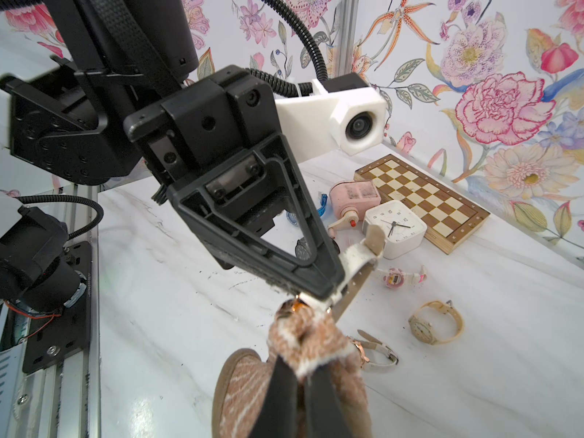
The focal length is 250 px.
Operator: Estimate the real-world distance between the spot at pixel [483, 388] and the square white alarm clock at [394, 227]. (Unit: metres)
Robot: About 0.228 metres apart.
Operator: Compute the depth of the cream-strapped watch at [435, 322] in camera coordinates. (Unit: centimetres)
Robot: Around 35.3 centimetres.
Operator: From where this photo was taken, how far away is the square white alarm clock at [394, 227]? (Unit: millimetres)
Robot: Roughly 431 millimetres from the viewpoint.
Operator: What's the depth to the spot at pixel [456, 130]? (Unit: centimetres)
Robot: The camera is 55.2 centimetres from the spot at pixel [456, 130].
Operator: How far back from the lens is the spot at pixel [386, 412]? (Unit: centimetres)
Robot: Its depth is about 28.9 centimetres.
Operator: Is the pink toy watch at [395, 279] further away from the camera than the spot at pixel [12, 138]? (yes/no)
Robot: Yes.
